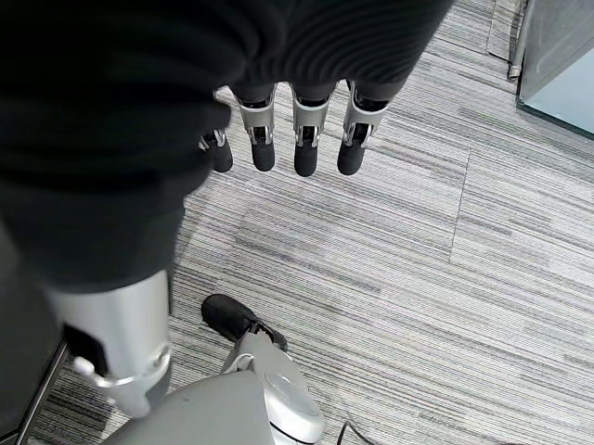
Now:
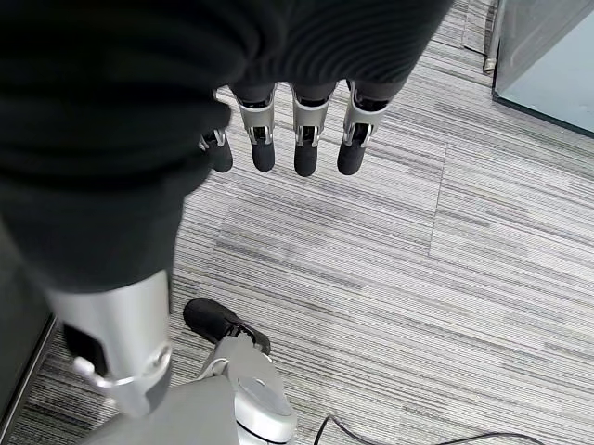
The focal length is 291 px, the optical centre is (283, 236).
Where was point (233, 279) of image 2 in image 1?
[251, 277]
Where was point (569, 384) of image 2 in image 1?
[587, 398]
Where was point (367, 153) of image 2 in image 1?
[389, 155]
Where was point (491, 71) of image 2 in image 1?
[515, 78]
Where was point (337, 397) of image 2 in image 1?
[353, 401]
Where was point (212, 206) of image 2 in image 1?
[232, 203]
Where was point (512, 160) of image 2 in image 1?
[535, 169]
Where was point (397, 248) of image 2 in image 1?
[417, 253]
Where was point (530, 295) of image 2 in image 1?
[551, 306]
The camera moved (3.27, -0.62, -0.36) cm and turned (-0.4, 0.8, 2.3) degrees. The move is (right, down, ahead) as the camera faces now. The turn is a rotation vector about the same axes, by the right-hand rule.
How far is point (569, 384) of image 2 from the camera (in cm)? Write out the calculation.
Same point in image 1: (587, 398)
Lens distortion: too large to triangulate
Estimated depth ≈ 60.6 cm
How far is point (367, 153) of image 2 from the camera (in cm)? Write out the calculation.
Same point in image 1: (389, 155)
Lens distortion: small
With the camera's turn undone = (389, 155) rotated by (0.4, -0.8, -2.3) degrees = (381, 149)
Shift in x = 381 - 367 = 14 px
Pixels from centre = 381 - 283 = 98 px
Depth = (focal length · move right - pixels from centre · move ahead) / shift = (291 · 3.27 - 98 · (-0.36)) / 14 = (951.57 - (-35.28)) / 14 = 986.85 / 14 = 70.5 cm
